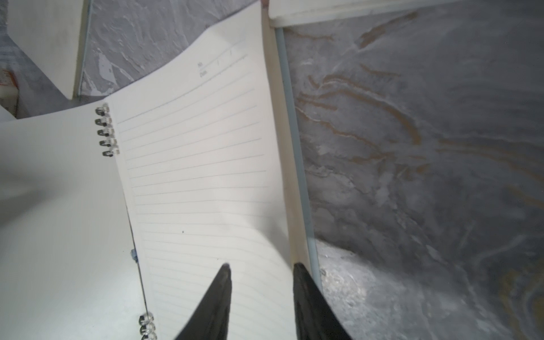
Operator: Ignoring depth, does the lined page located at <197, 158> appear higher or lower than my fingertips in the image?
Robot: In the image, the lined page located at <197, 158> appears higher than the fingertips.
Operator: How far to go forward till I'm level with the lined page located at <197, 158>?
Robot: About 6.2 centimeters.
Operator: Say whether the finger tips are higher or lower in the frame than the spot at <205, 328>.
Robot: In the frame, the finger tips appear higher than the spot at <205, 328>.
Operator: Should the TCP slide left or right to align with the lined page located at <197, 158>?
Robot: The lined page located at <197, 158>? left.
